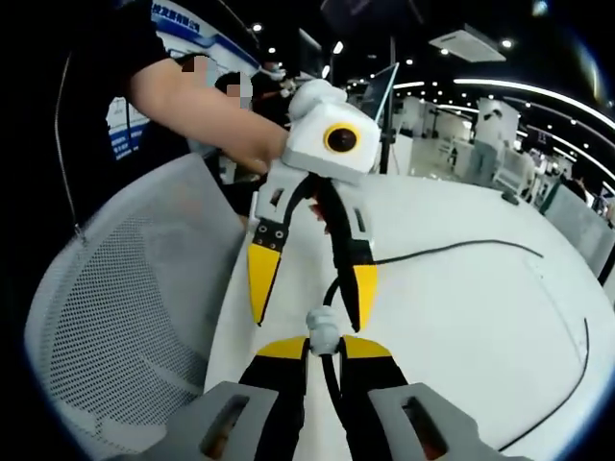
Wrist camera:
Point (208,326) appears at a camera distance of 217 mm.
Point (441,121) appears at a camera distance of 3744 mm.
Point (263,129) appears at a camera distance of 231 mm.
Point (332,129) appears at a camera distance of 135 mm.
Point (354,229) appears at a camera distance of 161 mm.
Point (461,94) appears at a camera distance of 2991 mm.
